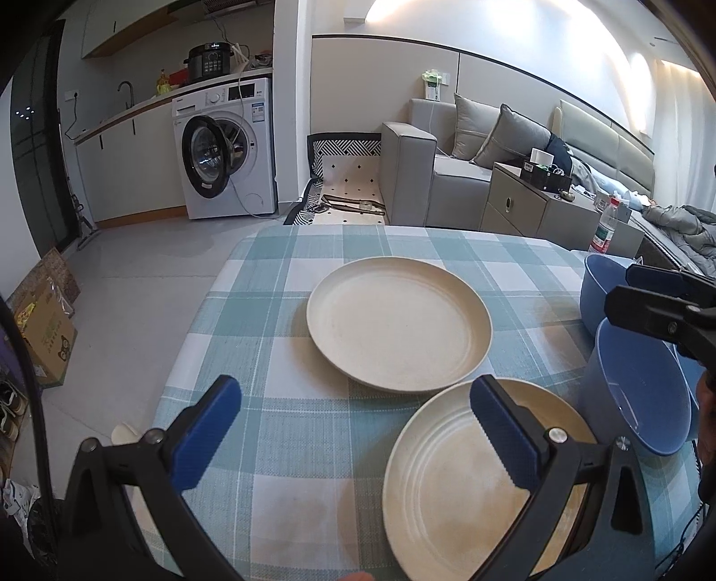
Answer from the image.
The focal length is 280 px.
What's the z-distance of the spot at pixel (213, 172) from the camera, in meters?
It's about 1.269 m away.
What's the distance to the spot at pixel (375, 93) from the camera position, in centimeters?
I'd say 152.1 cm.
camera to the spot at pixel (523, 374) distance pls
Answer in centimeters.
Approximately 24.6 cm.
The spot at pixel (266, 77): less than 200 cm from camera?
Yes.
